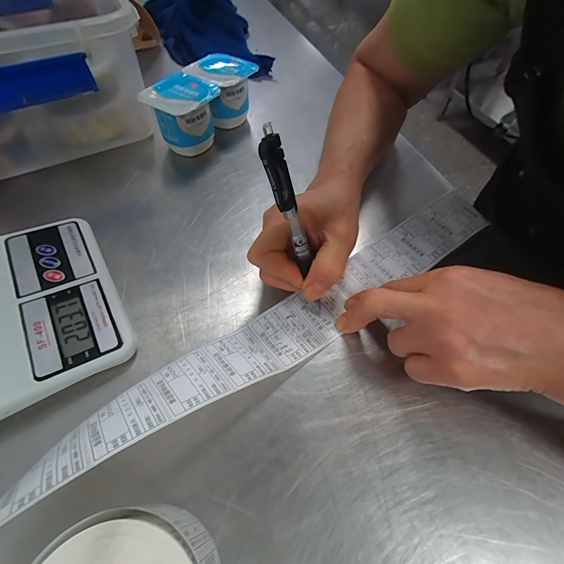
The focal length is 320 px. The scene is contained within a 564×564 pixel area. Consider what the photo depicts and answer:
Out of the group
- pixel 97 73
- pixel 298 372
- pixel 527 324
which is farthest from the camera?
pixel 97 73

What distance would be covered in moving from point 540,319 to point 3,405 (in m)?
0.317

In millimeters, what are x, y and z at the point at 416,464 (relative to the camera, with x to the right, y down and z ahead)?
(86, 117, 203)

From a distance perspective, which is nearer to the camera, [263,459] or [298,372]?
[263,459]

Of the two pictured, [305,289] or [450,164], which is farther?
[450,164]

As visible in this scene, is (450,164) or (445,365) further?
(450,164)

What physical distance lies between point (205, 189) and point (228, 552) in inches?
11.91

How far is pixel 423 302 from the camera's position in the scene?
0.195 metres

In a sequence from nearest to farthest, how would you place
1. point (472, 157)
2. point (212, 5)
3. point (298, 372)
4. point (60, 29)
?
point (298, 372) < point (60, 29) < point (212, 5) < point (472, 157)

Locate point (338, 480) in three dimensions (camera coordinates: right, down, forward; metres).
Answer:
(0.035, 0.124, 0.197)

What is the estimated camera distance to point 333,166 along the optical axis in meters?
0.290

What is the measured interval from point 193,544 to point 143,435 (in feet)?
0.231

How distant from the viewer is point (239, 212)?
0.331 meters

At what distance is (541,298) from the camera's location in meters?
0.175

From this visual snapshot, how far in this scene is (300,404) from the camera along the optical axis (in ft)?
0.726

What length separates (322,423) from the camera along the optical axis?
0.706ft

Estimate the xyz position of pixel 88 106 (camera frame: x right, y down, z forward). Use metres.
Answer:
(-0.205, -0.186, 0.334)

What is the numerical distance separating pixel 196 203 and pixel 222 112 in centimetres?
13.4

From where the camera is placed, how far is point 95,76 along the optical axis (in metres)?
0.319

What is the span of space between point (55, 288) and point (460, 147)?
6.883 feet

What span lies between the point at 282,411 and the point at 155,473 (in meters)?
0.087

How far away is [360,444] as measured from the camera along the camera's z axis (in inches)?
8.20

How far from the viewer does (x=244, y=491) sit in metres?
0.195
